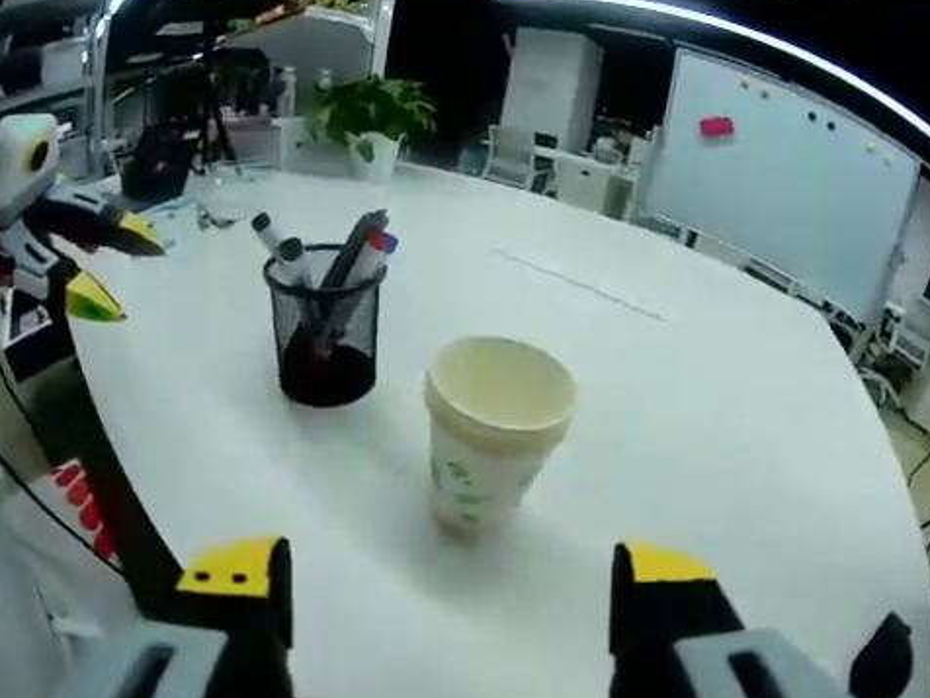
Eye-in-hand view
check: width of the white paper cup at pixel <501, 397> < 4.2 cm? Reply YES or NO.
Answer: NO
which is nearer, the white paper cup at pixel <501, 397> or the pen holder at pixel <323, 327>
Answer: white paper cup
